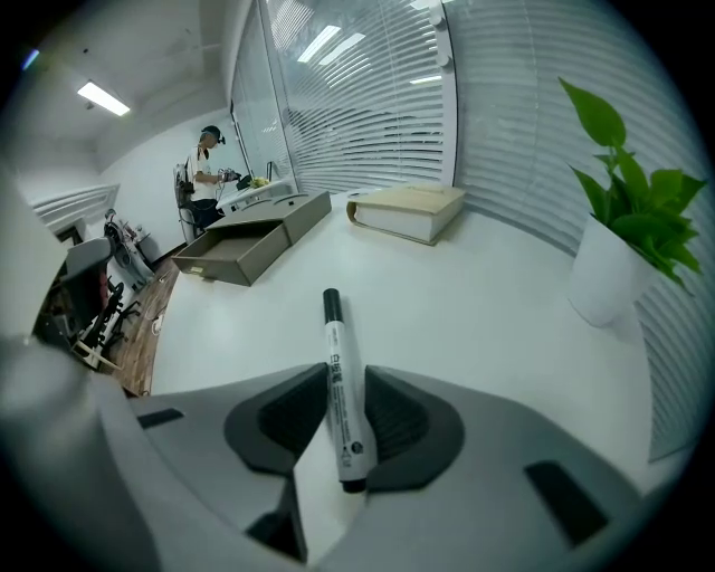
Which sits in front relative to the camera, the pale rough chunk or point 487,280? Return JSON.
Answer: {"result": null}
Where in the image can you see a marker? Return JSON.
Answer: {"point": [332, 317]}
